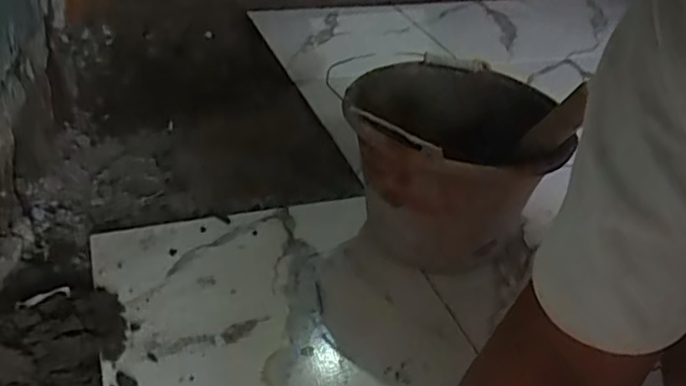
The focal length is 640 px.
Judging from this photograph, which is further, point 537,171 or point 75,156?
point 75,156

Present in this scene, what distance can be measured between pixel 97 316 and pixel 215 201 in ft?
1.089

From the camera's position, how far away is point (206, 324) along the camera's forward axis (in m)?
0.724

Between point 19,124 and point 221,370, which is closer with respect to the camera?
point 221,370

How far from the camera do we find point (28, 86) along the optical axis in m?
0.932

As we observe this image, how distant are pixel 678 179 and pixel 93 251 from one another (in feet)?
2.327

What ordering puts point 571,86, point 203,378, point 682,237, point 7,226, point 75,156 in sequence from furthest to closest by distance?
point 571,86 → point 75,156 → point 7,226 → point 203,378 → point 682,237

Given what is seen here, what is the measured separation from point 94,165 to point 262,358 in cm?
54.6

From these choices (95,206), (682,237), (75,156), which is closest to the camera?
(682,237)

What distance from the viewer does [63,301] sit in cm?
72.6

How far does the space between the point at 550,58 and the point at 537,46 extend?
59mm

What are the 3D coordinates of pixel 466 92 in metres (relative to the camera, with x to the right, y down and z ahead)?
(0.171, -0.140, 0.882)

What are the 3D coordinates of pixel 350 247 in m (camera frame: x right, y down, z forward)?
(0.010, 0.074, 0.860)

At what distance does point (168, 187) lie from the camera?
1.022m

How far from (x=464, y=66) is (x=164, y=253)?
48.3cm

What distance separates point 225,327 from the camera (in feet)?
2.385

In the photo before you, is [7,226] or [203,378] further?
[7,226]

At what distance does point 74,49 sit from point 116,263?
72.6 centimetres

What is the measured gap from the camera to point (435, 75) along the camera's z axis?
0.891 meters

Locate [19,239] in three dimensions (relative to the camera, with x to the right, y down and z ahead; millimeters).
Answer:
(-427, 61, 842)

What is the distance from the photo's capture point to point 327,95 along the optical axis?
1312mm

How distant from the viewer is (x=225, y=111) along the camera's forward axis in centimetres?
122.7

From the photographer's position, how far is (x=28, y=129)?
935mm
